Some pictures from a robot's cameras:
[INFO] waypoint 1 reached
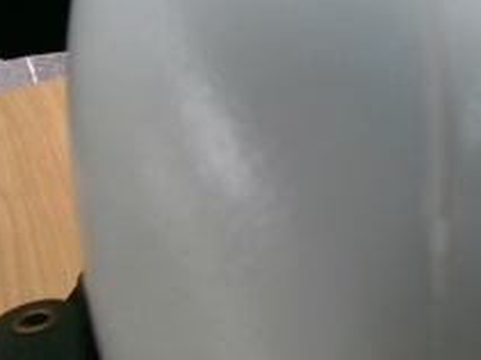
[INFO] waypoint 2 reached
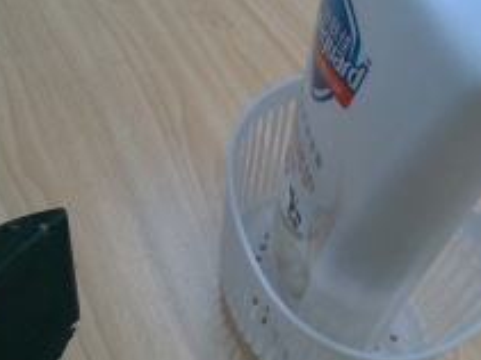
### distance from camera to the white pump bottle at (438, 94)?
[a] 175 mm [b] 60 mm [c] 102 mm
[c]

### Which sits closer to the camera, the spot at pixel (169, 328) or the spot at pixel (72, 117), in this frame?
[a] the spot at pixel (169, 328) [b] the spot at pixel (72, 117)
[a]

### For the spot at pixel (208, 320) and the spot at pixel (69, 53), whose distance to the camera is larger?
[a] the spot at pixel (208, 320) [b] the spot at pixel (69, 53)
[b]

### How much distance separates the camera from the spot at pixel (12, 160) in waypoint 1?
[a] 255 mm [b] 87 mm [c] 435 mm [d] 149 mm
[c]

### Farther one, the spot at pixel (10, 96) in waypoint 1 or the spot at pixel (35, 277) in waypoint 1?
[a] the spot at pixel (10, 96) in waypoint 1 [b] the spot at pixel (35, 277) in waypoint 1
[a]

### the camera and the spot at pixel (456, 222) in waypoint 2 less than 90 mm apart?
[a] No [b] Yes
[a]

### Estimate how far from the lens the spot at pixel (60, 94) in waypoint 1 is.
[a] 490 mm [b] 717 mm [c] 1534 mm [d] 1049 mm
[a]

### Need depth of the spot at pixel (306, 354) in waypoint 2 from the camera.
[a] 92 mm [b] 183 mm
[b]

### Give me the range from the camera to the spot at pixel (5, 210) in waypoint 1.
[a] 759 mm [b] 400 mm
[b]

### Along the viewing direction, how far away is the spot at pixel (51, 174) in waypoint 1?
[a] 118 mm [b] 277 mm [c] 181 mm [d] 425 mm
[d]

